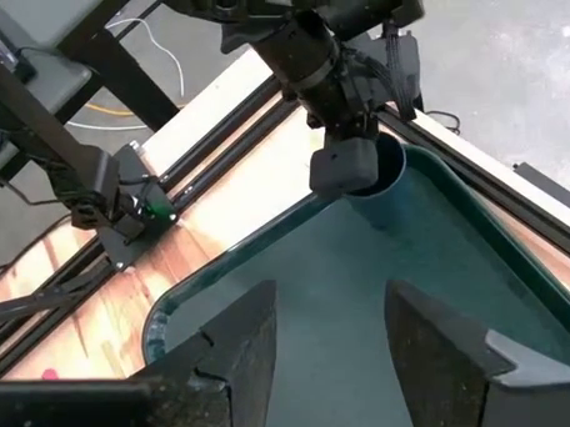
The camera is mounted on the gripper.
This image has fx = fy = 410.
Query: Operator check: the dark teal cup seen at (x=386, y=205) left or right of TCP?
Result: right
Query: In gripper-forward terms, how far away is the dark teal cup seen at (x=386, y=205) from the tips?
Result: 403 millimeters
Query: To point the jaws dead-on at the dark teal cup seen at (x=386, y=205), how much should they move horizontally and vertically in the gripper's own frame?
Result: 111 millimeters right, 103 millimeters down
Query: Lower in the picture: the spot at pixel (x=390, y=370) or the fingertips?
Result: the spot at pixel (x=390, y=370)
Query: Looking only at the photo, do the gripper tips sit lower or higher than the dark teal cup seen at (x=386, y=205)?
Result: lower
